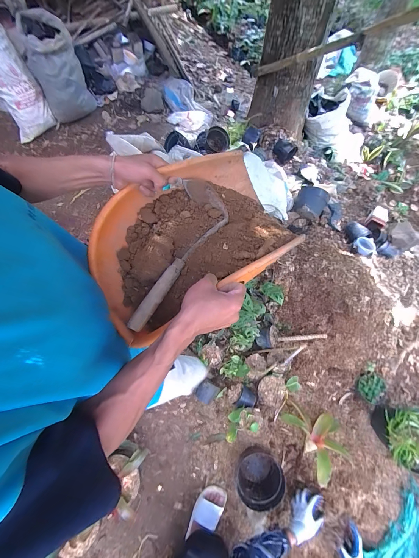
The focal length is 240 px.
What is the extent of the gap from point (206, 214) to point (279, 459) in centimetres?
123.7

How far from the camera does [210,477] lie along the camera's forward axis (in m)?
1.200

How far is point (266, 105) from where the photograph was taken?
1.954m

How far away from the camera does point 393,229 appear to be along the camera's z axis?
1717 millimetres

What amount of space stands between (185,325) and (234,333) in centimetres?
107.5

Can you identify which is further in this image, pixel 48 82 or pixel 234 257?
pixel 48 82

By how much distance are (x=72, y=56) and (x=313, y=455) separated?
3.272m

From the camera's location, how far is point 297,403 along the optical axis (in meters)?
1.287

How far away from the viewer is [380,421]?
1.249 meters

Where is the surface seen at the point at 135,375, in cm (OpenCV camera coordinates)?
(-10.8, 14.1, 35.2)

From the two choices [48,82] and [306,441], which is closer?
[306,441]

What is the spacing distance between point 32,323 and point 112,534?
4.952 feet

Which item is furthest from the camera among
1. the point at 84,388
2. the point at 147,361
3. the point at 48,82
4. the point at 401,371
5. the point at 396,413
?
the point at 48,82

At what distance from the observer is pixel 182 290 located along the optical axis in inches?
19.13

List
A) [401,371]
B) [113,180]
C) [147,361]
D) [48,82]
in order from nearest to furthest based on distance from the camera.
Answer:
[147,361]
[113,180]
[401,371]
[48,82]

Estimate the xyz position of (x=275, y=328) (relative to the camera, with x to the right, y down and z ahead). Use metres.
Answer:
(0.374, 0.281, 1.369)

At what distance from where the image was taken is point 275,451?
1.188 metres

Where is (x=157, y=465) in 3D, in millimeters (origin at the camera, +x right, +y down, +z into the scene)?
(-265, 957, 1232)

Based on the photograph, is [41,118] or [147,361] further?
[41,118]

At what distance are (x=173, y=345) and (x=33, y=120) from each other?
2721mm

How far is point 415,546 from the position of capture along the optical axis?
938 millimetres

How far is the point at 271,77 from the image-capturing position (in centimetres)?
177.3

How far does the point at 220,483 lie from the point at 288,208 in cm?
167.1
